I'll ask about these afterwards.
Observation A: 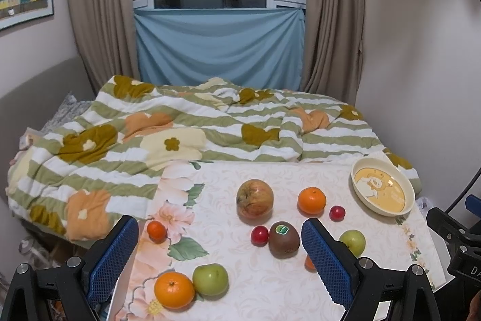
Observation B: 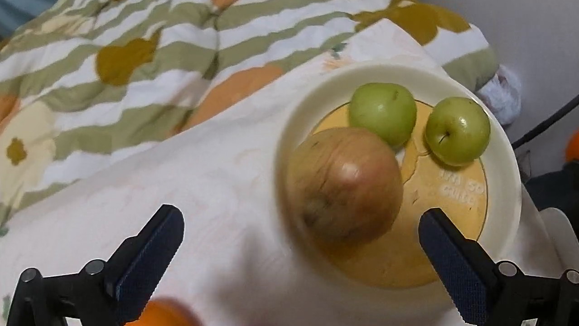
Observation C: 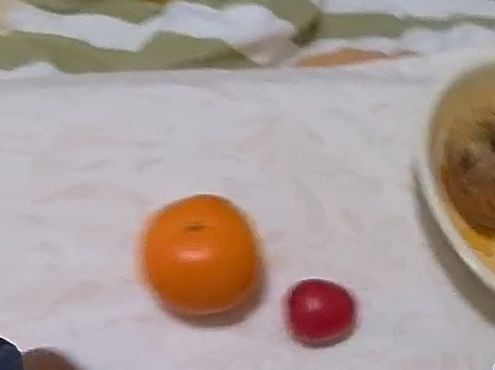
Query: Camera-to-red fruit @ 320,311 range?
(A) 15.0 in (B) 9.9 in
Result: B
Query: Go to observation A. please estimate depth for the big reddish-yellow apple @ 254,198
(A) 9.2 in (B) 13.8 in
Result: B
